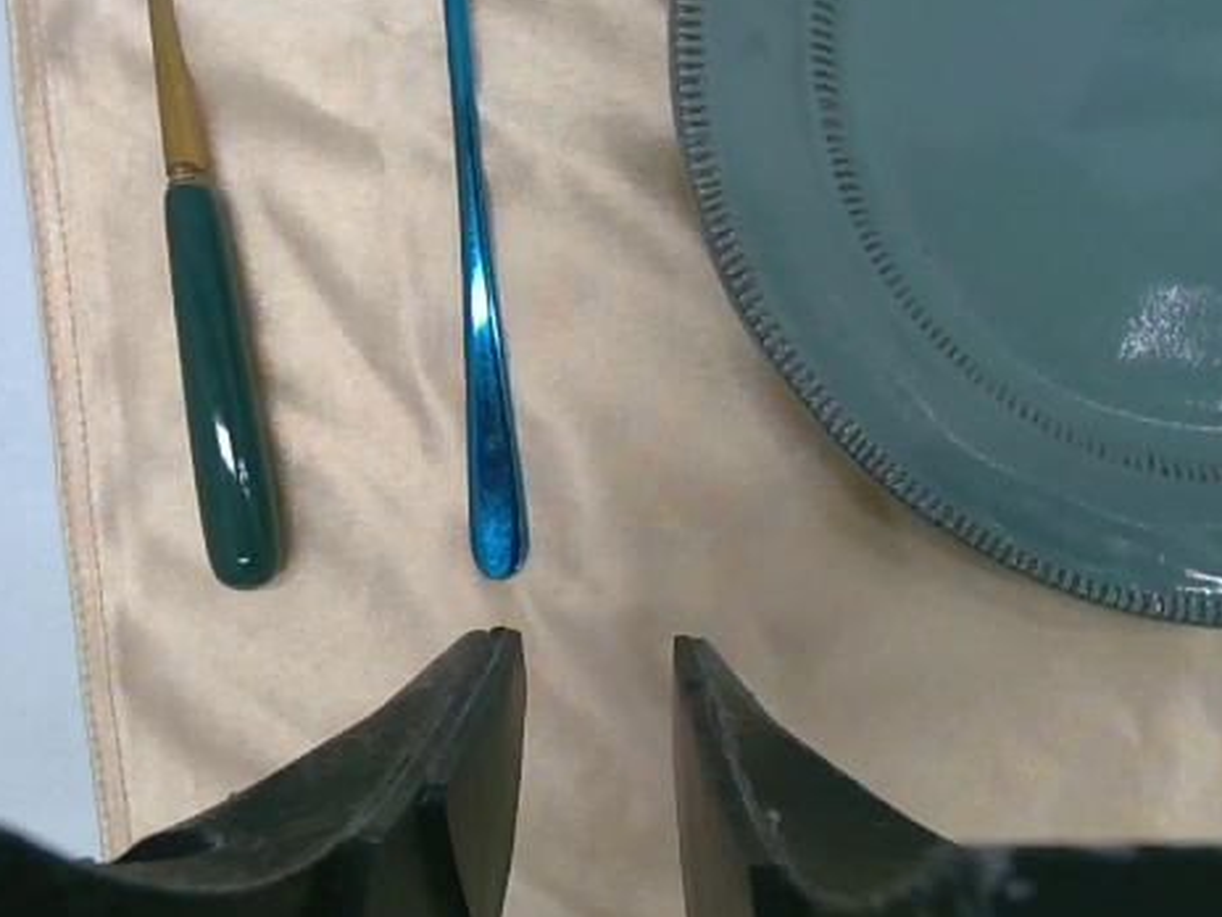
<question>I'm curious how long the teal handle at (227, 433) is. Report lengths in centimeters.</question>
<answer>about 8.2 centimetres</answer>
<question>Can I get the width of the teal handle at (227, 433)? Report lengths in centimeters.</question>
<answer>about 1.3 centimetres</answer>
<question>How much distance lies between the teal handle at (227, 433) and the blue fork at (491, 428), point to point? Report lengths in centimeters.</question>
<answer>about 5.2 centimetres</answer>
